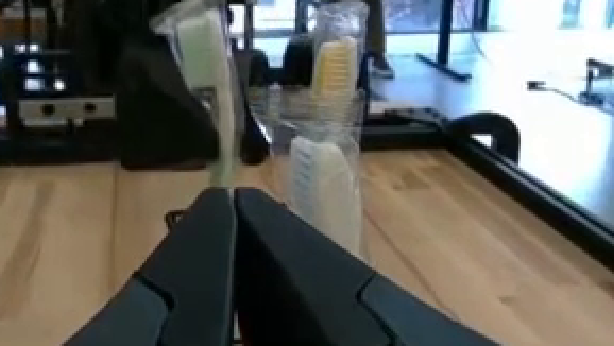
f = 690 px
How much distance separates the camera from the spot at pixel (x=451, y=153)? 75.0 centimetres
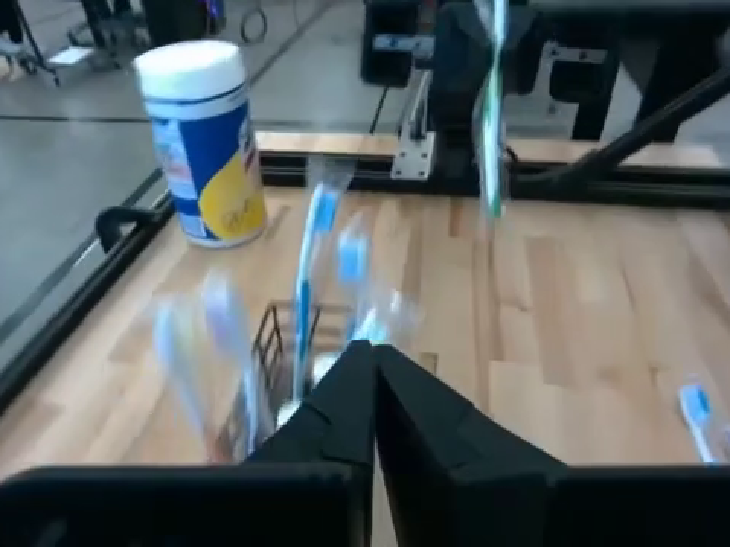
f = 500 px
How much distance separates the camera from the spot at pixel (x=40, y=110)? 333.0 centimetres
